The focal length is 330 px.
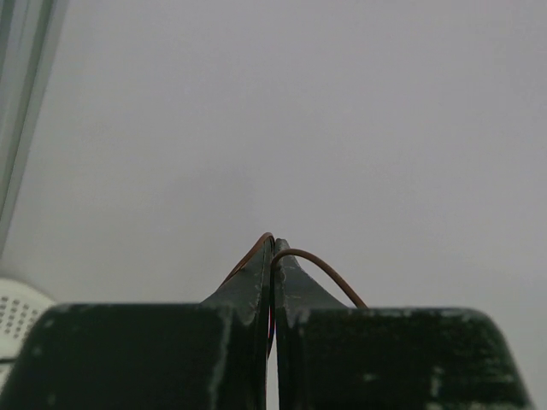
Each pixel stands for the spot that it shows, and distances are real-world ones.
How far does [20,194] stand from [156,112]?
0.640 feet

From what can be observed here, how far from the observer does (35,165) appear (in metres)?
0.31

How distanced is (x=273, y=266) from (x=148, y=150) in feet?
0.67

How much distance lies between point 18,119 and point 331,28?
268mm

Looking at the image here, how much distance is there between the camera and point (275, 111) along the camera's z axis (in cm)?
23.2

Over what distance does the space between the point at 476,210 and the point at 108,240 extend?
12.78 inches

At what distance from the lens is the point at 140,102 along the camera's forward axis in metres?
0.26

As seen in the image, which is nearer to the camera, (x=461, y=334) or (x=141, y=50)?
(x=461, y=334)

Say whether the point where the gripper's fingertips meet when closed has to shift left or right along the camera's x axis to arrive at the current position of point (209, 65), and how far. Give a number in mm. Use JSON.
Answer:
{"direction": "left", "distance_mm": 44}

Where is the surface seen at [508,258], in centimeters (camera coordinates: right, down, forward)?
(16.6, 3.7, 23.7)

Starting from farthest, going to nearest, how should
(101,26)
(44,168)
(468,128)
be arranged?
(44,168)
(101,26)
(468,128)

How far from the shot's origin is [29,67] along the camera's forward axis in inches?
10.14

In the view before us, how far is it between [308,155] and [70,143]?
0.686ft

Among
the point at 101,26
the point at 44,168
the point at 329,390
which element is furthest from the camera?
the point at 44,168

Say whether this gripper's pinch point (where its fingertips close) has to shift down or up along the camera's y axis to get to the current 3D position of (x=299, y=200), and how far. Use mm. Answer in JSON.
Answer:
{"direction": "up", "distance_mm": 23}

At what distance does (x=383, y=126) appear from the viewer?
219mm

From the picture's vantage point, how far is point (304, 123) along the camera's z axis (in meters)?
0.23

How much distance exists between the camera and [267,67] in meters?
0.22

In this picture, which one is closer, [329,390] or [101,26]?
[329,390]

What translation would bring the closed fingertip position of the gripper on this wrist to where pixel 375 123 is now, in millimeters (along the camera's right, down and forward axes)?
(67, -73, 70)

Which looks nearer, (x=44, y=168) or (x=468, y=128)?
(x=468, y=128)

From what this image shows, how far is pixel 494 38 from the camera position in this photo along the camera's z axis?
0.19 metres

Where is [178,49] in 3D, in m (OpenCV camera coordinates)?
(-0.068, -0.109, 0.230)

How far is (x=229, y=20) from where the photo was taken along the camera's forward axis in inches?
8.45

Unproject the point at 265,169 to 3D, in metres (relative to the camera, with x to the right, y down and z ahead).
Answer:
(-0.008, -0.029, 0.253)

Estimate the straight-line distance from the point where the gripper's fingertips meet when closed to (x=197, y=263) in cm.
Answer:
18.2

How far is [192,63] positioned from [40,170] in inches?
7.67
